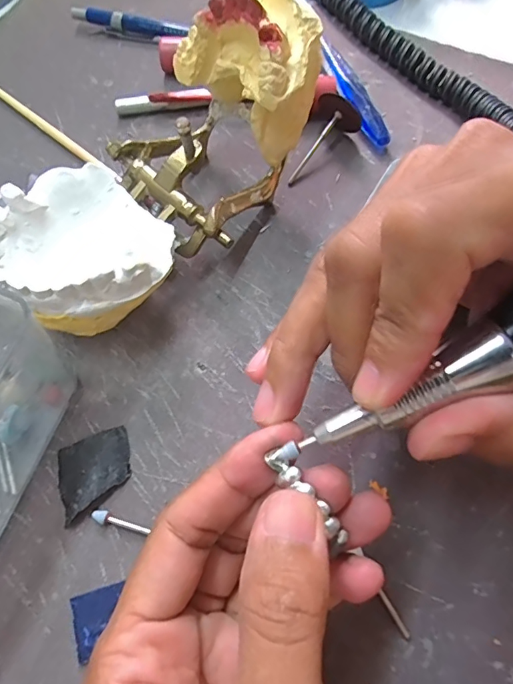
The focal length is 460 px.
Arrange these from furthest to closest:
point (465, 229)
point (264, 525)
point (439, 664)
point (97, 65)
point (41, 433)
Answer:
point (97, 65), point (41, 433), point (439, 664), point (264, 525), point (465, 229)

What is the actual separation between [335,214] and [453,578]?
164 mm

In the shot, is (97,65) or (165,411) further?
(97,65)

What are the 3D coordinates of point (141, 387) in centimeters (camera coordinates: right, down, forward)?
(-4.9, 1.9, 19.3)

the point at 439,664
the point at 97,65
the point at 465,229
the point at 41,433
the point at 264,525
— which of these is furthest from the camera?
the point at 97,65

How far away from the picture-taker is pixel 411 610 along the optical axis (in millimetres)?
161

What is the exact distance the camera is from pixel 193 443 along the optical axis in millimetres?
184

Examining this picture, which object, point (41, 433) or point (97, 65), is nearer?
point (41, 433)

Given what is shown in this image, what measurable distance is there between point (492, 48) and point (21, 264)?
19.17 inches

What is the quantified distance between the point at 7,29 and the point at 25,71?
4.0 centimetres

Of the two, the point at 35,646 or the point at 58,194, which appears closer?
the point at 35,646

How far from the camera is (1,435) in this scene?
179mm

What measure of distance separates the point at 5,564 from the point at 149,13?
31.2 cm

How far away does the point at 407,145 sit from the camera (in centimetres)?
24.3

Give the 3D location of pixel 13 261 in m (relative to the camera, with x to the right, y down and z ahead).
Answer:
(-0.091, -0.030, 0.172)

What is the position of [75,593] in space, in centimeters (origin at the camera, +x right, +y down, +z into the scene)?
(-6.4, 8.9, 16.3)

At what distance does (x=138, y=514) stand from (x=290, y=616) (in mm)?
92

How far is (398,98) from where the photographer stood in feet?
0.84

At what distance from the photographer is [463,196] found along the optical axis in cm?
9.6

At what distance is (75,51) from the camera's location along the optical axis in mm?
275

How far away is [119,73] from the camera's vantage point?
0.27 metres

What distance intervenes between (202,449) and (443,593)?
0.10 m

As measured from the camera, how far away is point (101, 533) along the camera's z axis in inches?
6.73
